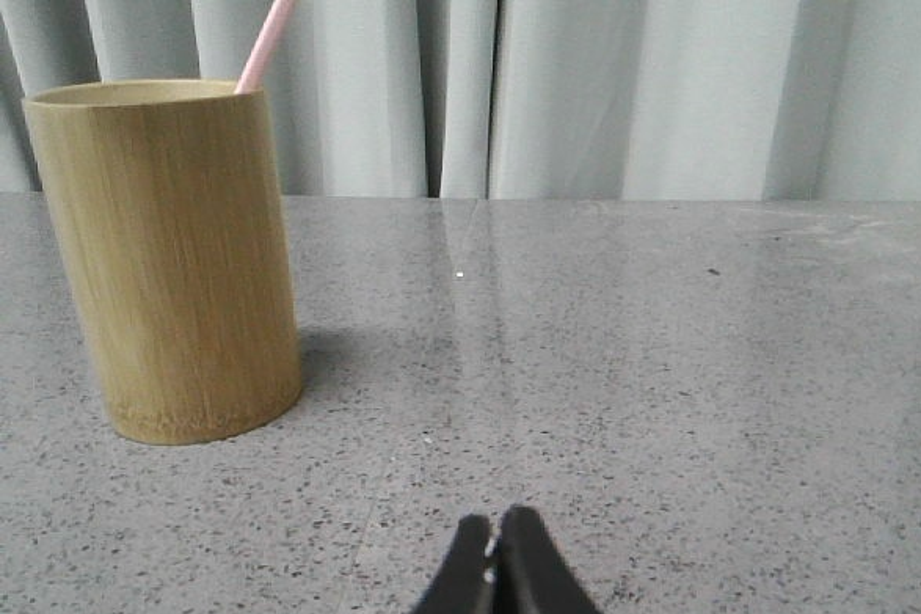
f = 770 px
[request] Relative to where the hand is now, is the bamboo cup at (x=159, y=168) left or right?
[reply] Left.
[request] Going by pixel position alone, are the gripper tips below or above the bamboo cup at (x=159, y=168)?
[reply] Below.
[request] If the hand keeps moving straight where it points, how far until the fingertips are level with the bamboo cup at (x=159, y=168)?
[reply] 6.5 in.
